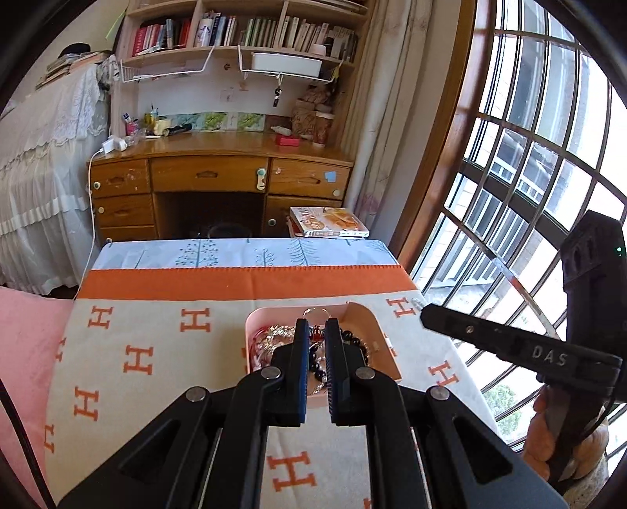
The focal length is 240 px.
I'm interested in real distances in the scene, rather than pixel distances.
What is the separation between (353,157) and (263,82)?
2.355ft

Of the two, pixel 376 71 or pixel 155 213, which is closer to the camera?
pixel 376 71

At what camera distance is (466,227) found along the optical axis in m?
0.69

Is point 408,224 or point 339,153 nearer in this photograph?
point 408,224

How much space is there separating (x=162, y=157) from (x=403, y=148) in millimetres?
957

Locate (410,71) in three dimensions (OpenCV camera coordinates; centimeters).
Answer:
(38.3, -75.5, 64.7)

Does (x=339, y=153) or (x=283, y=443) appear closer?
(x=283, y=443)

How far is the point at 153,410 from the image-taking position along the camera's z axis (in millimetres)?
191

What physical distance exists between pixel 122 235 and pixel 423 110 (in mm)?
1387

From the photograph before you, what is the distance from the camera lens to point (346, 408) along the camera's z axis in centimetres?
6.3

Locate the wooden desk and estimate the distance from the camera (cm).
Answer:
[219, 172], 83.4 cm

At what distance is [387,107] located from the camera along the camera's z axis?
2.540 feet

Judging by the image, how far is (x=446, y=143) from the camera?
64.9cm

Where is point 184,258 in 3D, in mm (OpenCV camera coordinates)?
(-232, -15, 396)

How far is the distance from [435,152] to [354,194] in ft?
1.35

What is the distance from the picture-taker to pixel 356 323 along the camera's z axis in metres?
0.35

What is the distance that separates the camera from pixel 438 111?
0.63m

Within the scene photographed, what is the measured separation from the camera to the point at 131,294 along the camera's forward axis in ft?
1.00
